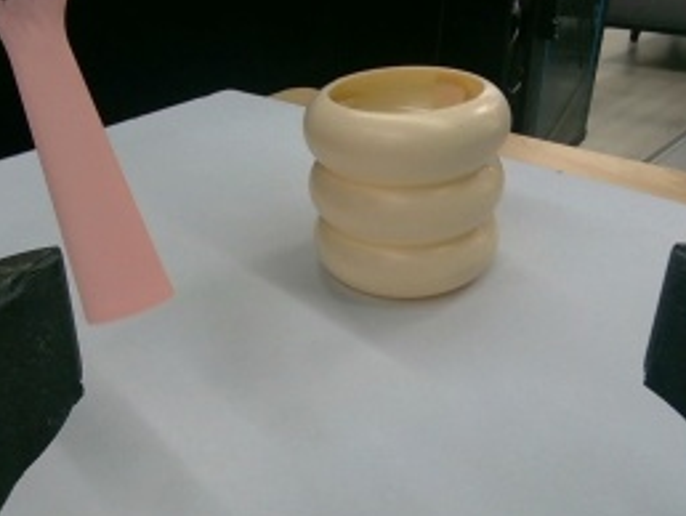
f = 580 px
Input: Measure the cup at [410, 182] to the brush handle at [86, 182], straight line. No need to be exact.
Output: ~14 cm.
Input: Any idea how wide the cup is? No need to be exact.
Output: ~10 cm.
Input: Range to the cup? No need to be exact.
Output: ~27 cm.
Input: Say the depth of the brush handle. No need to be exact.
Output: ~19 cm.
